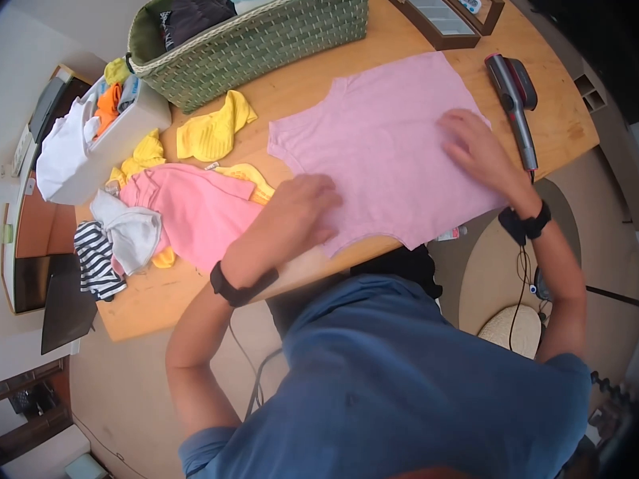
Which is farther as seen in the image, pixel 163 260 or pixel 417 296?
pixel 417 296

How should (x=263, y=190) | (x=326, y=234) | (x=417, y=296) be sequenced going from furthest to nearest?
(x=417, y=296)
(x=263, y=190)
(x=326, y=234)

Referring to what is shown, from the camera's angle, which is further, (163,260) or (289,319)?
(289,319)

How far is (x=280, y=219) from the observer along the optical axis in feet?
0.956

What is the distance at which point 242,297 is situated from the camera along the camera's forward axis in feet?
1.027

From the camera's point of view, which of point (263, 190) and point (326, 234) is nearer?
point (326, 234)

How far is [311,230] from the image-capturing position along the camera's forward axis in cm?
30.6

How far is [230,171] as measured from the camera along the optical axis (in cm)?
37.9

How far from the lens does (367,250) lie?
0.383m

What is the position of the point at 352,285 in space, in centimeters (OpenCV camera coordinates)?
(6.9, 9.6, 50.2)

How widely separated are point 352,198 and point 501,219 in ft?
0.872

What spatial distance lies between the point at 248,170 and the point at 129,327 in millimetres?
468

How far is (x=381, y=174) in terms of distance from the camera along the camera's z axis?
36.8cm

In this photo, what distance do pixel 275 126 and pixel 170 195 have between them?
216 mm

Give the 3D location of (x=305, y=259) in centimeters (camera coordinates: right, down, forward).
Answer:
(-2.2, 3.1, 39.1)

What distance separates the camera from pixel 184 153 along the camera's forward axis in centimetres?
38.4

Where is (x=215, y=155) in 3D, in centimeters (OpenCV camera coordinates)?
(-17.6, -14.4, 37.7)

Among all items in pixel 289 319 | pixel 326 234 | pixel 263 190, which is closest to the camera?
pixel 326 234

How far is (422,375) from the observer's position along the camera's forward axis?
21.3 centimetres

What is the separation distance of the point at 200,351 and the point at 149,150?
1.304 ft

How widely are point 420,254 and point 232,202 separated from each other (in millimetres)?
480

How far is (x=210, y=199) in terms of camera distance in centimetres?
38.7

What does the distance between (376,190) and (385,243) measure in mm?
84
